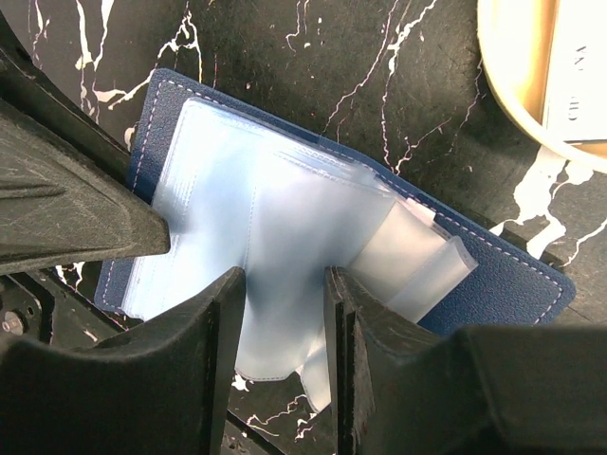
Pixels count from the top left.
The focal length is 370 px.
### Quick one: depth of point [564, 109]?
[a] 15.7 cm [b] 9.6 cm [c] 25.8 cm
b

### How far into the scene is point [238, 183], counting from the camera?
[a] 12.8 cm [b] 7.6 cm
a

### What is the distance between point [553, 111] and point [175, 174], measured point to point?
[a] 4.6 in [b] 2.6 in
a

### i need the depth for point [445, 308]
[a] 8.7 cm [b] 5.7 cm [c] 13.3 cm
c

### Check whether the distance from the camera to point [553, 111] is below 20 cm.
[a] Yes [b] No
a

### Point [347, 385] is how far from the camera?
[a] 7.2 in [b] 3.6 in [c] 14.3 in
b

